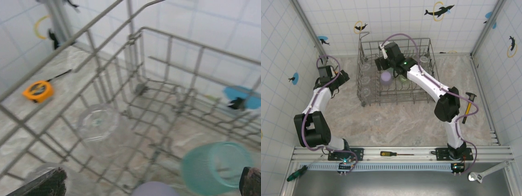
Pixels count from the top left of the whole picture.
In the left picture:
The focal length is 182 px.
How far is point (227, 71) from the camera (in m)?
0.391
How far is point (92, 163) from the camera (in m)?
0.364
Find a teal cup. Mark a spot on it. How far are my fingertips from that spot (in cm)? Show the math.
Where the fingertips would meet: pixel (151, 177), depth ≈ 9.5 cm
Teal cup: pixel (215, 167), depth ≈ 21.2 cm
Ahead = object depth - fingertip depth = 21.2 - 9.5 = 11.7 cm
Right of the fingertips ≈ 7.8 cm
Down from the fingertips ≈ 3.2 cm
Straight-line distance = √(ahead² + right² + down²) = √(11.7² + 7.8² + 3.2²) = 14.4 cm
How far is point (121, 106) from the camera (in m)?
0.443
